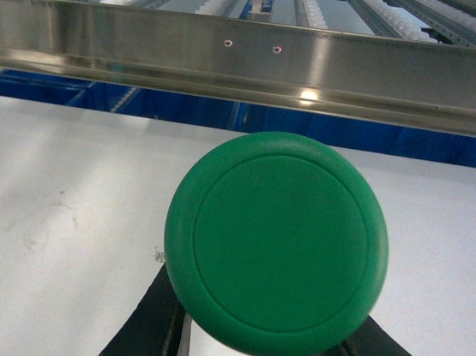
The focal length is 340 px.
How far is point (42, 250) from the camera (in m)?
0.363
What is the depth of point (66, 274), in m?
0.345
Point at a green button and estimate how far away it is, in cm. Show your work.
Position in the image: (276, 244)
Opposite edges: (164, 245), (388, 245)
Size in the image = 388 − 164 = 224 px
Real size ≈ 4.1 cm
Depth = focal length × real size ÷ size in the image = 340 × 4.1 ÷ 224 = 6.2 cm
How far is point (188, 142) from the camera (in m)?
0.495
